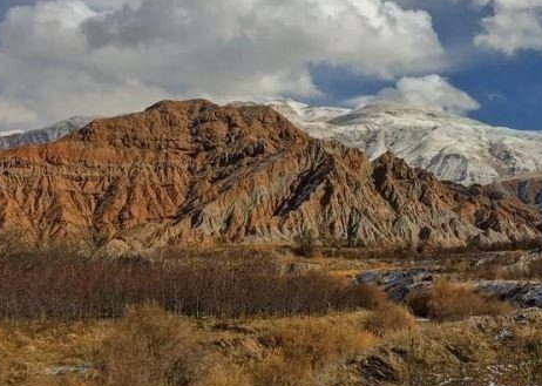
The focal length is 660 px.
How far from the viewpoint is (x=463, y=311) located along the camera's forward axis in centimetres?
3638

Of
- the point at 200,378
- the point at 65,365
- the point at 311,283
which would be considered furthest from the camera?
the point at 311,283

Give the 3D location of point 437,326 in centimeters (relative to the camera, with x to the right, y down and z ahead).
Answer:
(514, 410, 2015)

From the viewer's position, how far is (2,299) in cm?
4684

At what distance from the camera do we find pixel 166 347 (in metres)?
17.0

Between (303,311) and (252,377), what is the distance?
35.8 meters

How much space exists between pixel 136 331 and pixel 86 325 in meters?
27.6

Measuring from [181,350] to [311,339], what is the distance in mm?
8399

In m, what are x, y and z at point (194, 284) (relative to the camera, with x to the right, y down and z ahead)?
(-6.47, 7.86, 59.43)

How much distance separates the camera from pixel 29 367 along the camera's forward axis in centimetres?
2405

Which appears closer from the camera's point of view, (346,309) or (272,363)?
(272,363)

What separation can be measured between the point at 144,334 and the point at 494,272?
6048cm

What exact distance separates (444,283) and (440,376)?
32.7 meters

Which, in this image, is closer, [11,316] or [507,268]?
[11,316]

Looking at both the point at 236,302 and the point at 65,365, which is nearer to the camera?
the point at 65,365

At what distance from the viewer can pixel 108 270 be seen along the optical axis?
228 feet

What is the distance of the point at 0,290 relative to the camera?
4989cm

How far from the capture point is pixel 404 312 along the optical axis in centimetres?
3478

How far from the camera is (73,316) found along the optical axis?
159 ft

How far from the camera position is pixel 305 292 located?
179ft

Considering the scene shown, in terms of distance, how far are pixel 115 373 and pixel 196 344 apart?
20.3 feet

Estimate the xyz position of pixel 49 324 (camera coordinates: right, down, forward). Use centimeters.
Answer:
(-1352, 802, 4370)

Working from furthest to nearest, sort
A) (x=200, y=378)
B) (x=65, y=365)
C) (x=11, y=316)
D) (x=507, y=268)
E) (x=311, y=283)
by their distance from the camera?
(x=507, y=268) → (x=311, y=283) → (x=11, y=316) → (x=65, y=365) → (x=200, y=378)
